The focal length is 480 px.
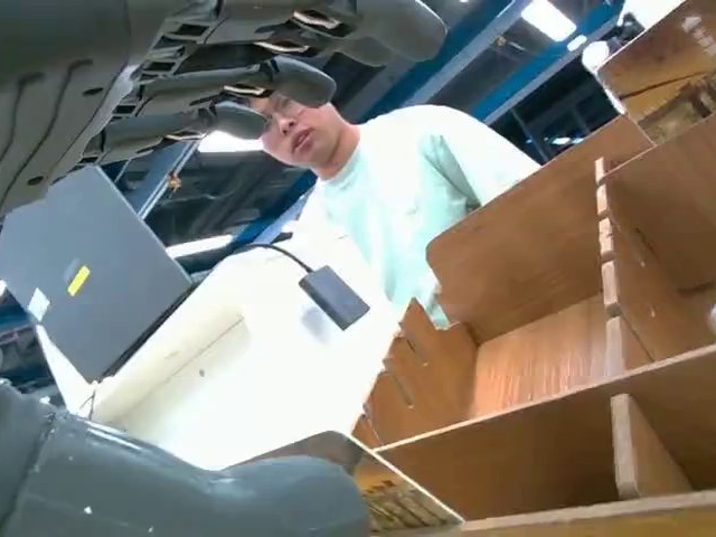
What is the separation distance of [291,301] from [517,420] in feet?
1.306

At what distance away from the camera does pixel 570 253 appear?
0.719 ft

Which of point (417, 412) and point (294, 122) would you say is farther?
point (294, 122)

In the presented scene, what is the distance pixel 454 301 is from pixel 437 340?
1.23 inches

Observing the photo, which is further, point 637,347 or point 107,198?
point 107,198

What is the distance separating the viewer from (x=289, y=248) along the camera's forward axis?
0.534m

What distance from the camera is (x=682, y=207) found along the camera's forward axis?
0.169 metres

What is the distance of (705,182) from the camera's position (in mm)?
163

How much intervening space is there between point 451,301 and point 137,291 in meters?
0.435

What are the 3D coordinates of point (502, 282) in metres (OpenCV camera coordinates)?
(0.069, 0.007, 0.237)

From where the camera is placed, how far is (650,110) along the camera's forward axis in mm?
163

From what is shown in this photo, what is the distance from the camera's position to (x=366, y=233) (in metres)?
0.885

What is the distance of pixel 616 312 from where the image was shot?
0.125 m

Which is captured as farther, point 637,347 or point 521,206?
point 521,206

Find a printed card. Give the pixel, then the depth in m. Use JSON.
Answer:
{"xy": [393, 502], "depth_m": 0.109}

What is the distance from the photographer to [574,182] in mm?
211

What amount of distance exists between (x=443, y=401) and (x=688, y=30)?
0.153m

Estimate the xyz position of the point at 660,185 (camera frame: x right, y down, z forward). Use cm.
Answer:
(10.2, -2.8, 16.9)
